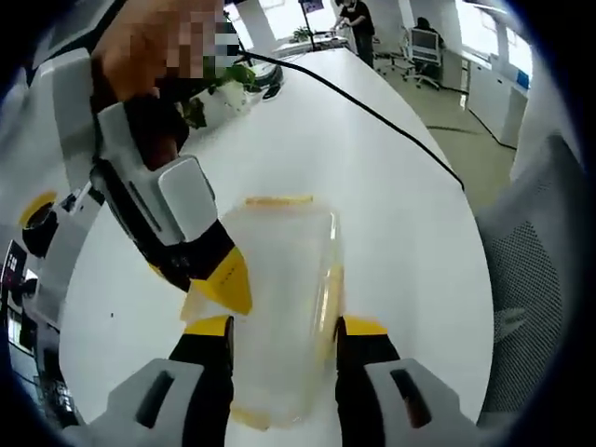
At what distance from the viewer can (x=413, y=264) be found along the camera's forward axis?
0.588 feet

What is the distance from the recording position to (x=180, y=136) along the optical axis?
6.8cm

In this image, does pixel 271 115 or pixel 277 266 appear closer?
pixel 277 266

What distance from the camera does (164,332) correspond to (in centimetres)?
20.8

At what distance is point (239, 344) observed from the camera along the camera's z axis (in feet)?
0.60

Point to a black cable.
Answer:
(372, 112)

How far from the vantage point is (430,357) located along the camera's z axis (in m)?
0.12

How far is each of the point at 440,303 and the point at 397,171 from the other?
0.611 ft

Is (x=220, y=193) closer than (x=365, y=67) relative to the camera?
Yes

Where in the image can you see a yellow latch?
(327, 298)

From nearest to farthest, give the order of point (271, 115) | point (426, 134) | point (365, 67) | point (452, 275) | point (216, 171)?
1. point (452, 275)
2. point (426, 134)
3. point (216, 171)
4. point (271, 115)
5. point (365, 67)

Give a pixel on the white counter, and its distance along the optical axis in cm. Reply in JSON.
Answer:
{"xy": [392, 186], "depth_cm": 23.8}

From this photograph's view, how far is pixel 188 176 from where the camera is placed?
6.1 centimetres

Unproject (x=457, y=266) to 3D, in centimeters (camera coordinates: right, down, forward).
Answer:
(17.8, 4.5, 15.8)

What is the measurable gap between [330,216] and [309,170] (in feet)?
0.31

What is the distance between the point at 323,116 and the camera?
1.251 feet

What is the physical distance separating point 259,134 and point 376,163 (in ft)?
0.89

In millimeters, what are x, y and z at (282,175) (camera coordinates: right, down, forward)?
(-20, -80, 306)

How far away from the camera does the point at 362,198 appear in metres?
0.24

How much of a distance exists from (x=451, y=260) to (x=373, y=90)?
486mm
